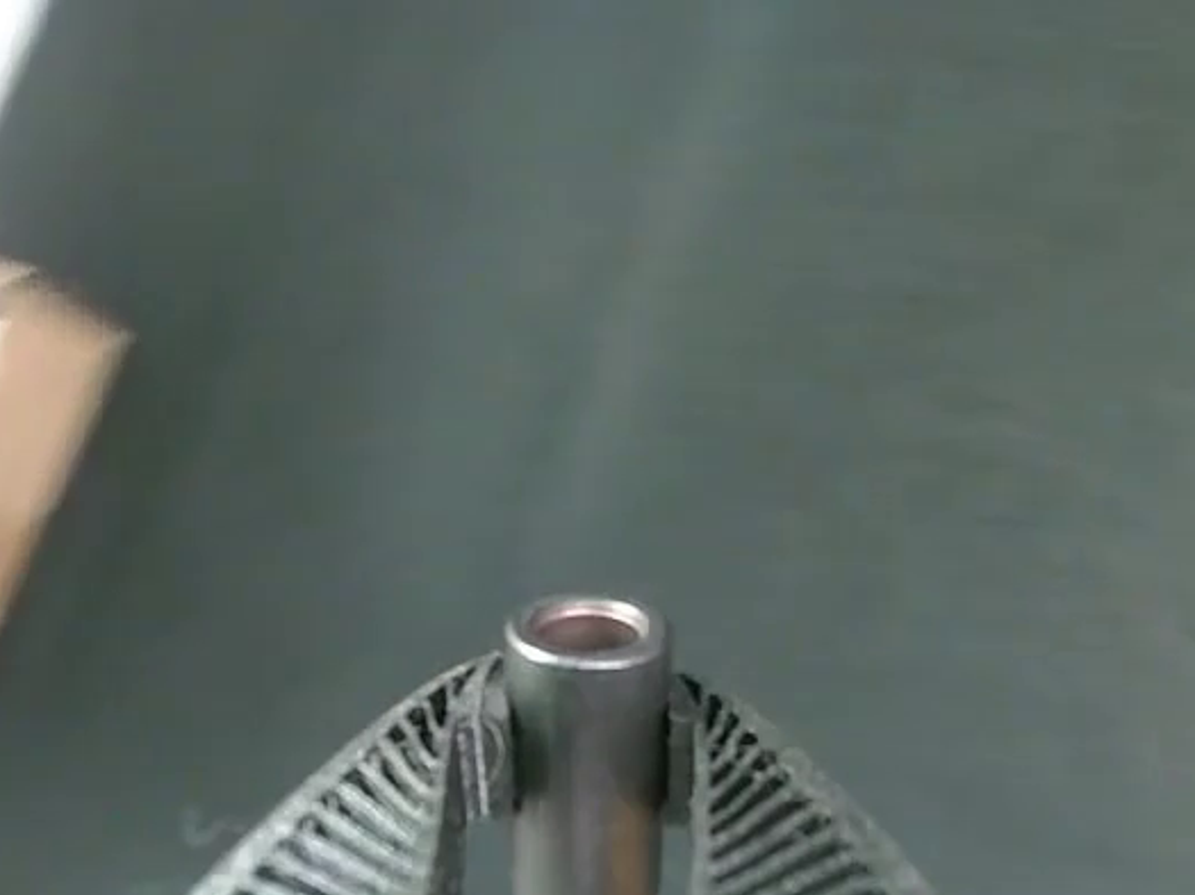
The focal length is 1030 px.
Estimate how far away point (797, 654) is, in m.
0.32
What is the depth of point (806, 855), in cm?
9.6
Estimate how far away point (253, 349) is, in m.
0.39
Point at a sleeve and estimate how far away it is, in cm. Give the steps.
Location: (586, 786)
Edge pixels: (515, 761), (668, 761)
Size in pixels = 668 - 515 = 153 px
Actual size ≈ 1.8 cm
Depth = focal length × actual size / size in pixels = 1030 × 1.8 / 153 = 12.1 cm
